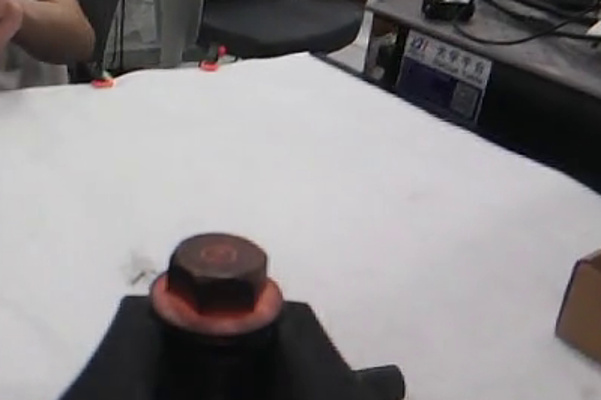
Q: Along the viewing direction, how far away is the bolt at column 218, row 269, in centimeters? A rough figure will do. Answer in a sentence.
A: The z-distance from the camera to the bolt at column 218, row 269 is 11 centimeters.
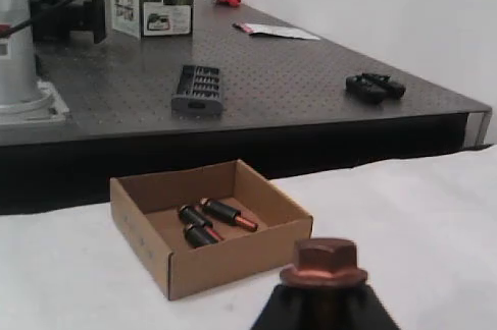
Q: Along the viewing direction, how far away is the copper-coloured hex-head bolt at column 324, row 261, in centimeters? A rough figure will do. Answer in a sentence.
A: The z-distance from the camera to the copper-coloured hex-head bolt at column 324, row 261 is 11 centimeters.
